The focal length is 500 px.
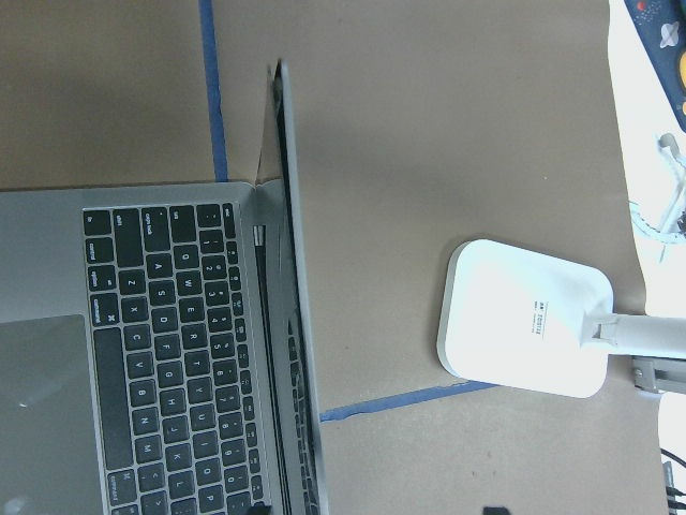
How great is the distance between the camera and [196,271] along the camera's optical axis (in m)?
0.360

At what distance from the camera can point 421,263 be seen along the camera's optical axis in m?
0.426

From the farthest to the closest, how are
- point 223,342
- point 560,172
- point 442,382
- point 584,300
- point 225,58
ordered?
point 560,172
point 584,300
point 442,382
point 225,58
point 223,342

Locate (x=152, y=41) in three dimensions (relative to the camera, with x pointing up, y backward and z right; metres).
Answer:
(0.163, -0.371, -0.142)

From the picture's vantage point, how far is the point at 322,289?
0.396 m

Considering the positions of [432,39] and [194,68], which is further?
[432,39]

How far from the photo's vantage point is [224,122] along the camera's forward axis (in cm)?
38.3

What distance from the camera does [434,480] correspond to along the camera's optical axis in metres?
0.413

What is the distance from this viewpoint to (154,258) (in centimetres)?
35.2

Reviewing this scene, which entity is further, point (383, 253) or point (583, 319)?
point (583, 319)

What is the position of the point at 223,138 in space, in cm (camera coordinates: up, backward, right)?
(9.3, -38.2, -9.2)

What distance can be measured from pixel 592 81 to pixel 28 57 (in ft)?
1.638

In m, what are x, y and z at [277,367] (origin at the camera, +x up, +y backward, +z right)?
(-0.080, -0.373, -0.050)

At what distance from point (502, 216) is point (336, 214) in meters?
0.159

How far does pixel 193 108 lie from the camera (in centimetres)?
37.6

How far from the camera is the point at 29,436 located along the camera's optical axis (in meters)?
0.320

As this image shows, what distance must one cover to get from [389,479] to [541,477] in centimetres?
14.9

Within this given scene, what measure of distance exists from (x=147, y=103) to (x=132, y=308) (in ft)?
0.491

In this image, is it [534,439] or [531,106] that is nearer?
[534,439]

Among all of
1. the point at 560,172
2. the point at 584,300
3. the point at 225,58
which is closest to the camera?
the point at 225,58

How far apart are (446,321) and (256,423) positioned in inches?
6.80

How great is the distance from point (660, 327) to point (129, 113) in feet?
1.416

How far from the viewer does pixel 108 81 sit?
1.175 ft
